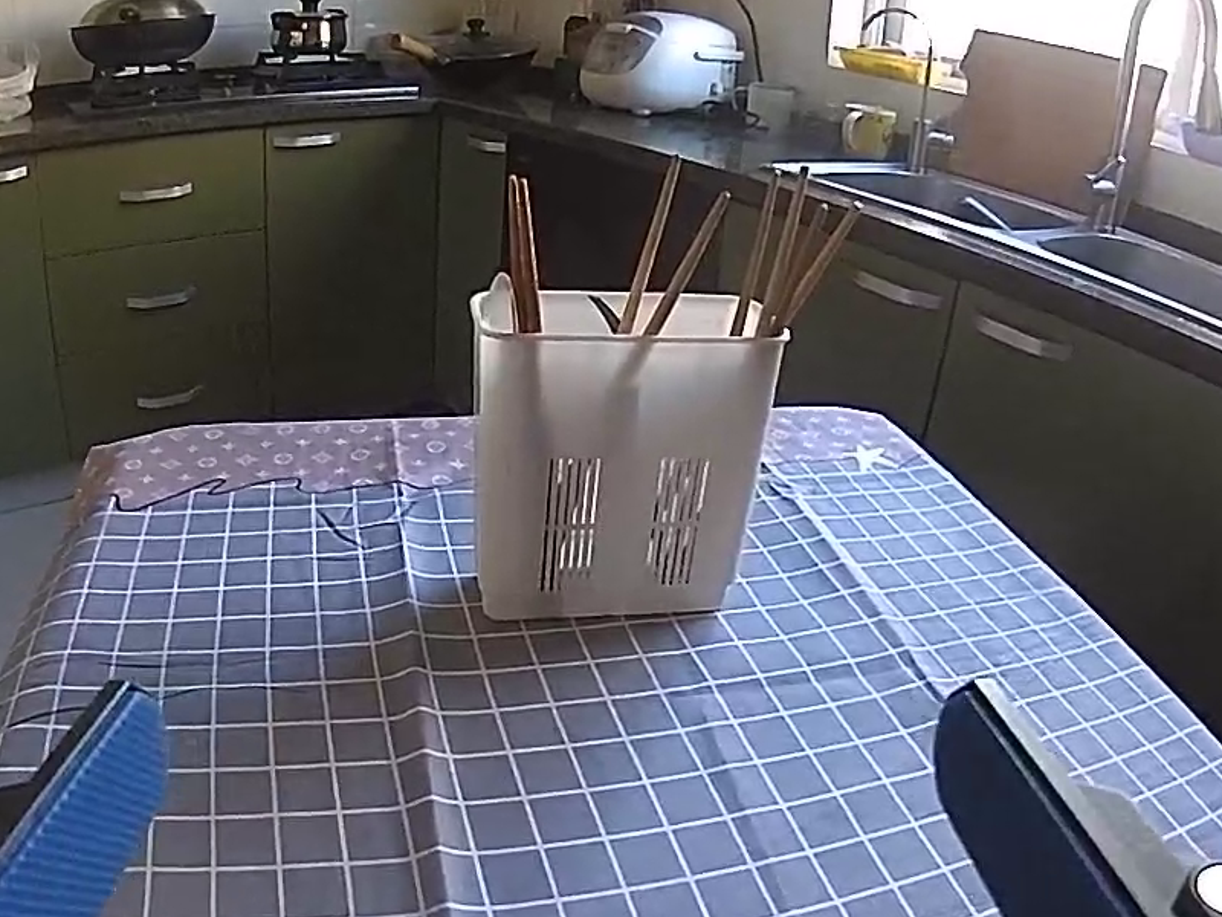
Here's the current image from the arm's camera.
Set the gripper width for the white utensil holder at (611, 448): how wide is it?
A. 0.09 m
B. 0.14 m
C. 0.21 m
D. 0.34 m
B
